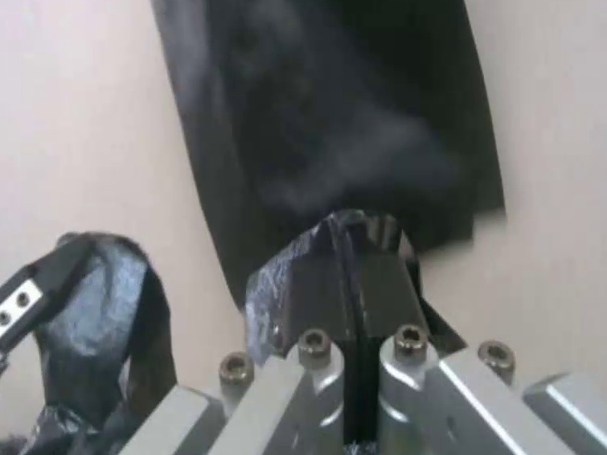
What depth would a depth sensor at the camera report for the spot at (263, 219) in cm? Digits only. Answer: 40.0
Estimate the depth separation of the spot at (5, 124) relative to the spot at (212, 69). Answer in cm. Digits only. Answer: 26.4
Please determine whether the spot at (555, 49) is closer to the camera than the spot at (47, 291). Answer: No
